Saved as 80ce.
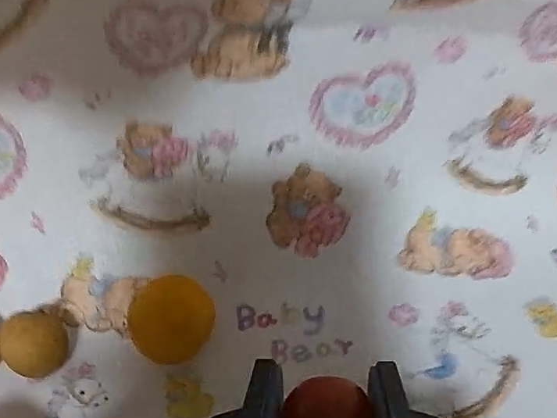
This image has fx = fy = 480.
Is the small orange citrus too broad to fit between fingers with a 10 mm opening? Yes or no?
yes
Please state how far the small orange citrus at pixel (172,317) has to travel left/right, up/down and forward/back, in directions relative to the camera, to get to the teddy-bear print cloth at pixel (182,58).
5 mm right, 75 mm up, 14 mm back
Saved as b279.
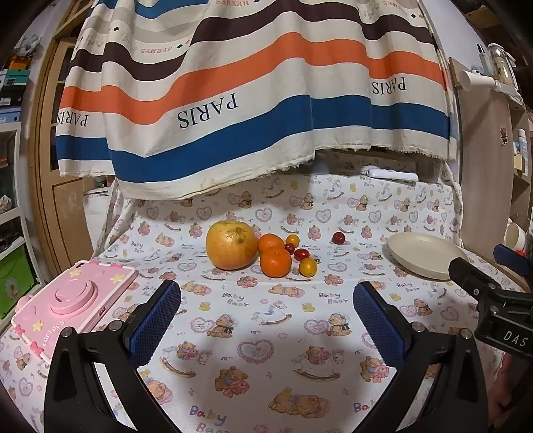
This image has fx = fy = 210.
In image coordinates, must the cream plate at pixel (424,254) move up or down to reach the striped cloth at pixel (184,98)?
up
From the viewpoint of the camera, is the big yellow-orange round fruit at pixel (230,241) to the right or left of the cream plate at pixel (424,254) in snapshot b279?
left
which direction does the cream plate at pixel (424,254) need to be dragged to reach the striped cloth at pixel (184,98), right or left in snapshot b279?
left
